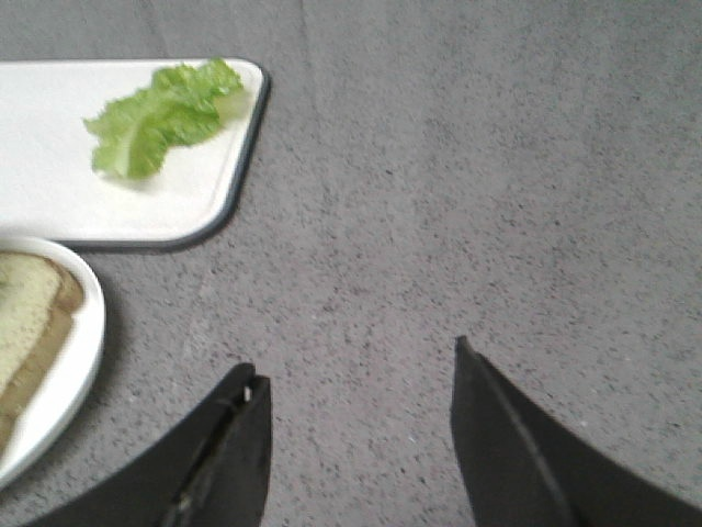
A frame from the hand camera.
Viewing the camera frame correctly, on which side of the gripper is the lettuce, left or right? Left.
If the arm jogs its gripper a bit to the right in the camera image, does that move it toward or away from the lettuce? Away from.
